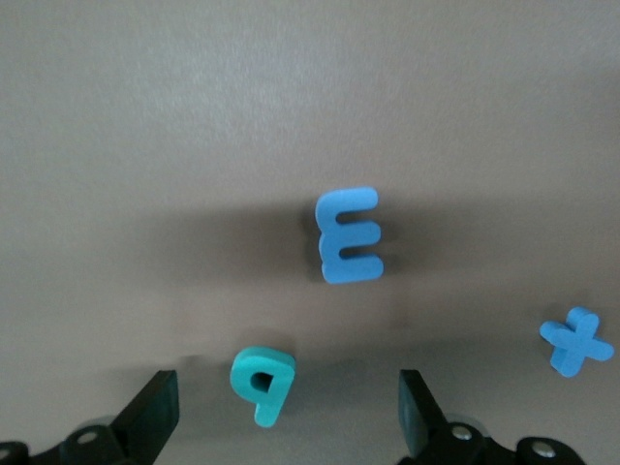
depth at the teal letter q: 0.16m
